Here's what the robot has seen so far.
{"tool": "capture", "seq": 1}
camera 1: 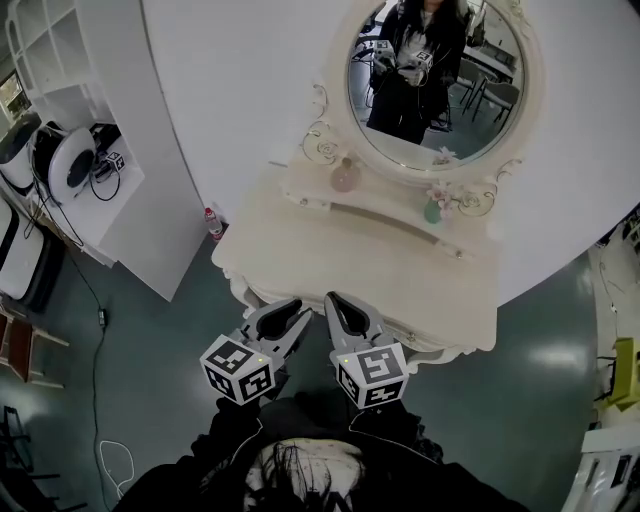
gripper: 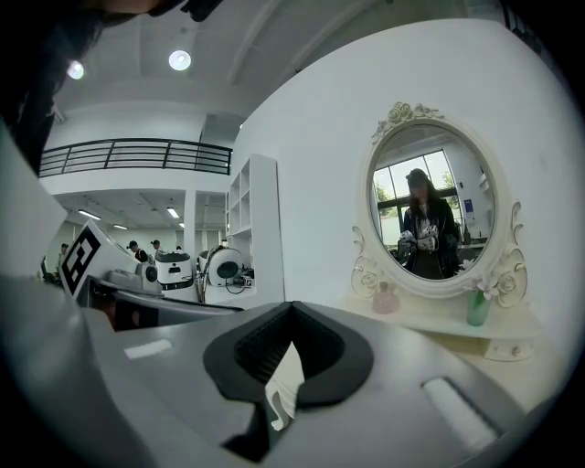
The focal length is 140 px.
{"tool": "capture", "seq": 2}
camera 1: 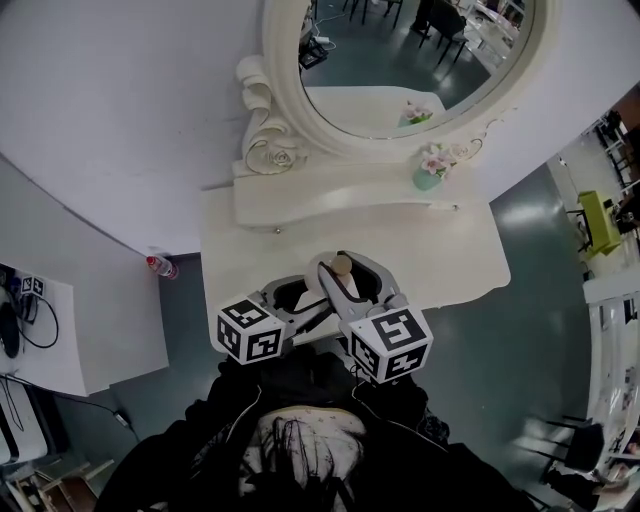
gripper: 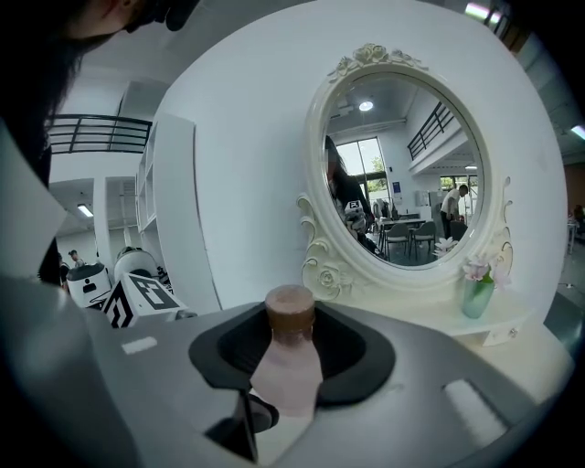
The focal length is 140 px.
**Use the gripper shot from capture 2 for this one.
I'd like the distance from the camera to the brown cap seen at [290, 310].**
8.9 centimeters

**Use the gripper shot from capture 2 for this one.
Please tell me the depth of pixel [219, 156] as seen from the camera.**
55.8 centimeters

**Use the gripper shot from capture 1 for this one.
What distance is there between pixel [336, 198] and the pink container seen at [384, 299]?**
48.4 centimeters

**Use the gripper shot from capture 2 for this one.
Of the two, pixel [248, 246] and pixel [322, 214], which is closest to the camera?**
Pixel [322, 214]

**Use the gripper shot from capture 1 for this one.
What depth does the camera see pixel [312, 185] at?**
79.3 centimeters

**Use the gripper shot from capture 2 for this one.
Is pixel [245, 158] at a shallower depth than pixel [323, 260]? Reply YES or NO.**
NO

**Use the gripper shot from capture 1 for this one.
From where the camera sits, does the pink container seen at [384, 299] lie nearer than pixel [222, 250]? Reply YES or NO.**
YES

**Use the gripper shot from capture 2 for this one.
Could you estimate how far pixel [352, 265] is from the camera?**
32.6 centimeters

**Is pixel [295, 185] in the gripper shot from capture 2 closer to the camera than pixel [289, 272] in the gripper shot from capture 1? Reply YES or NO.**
YES

